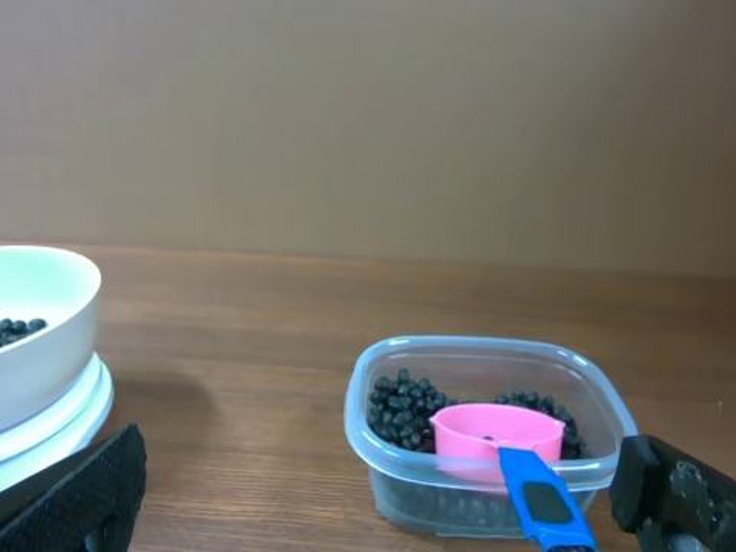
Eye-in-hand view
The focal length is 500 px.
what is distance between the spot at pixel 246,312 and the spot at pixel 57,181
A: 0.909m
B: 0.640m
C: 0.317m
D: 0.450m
C
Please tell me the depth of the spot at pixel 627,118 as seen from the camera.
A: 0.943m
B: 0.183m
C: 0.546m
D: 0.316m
C
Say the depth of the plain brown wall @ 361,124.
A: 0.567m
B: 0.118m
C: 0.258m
A
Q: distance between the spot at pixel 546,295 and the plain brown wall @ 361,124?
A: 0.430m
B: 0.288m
B
